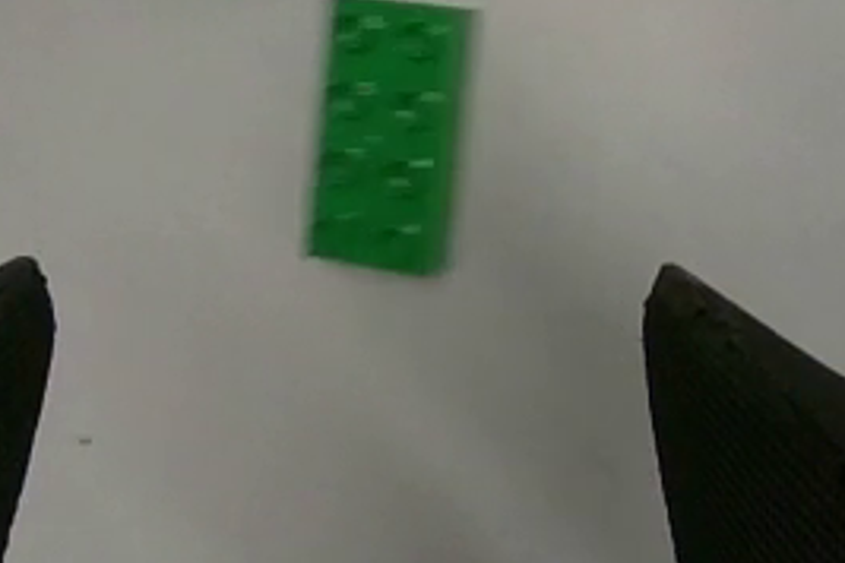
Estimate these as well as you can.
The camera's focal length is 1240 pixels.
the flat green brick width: 0.034 metres
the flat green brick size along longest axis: 0.063 metres
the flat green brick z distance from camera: 0.291 metres
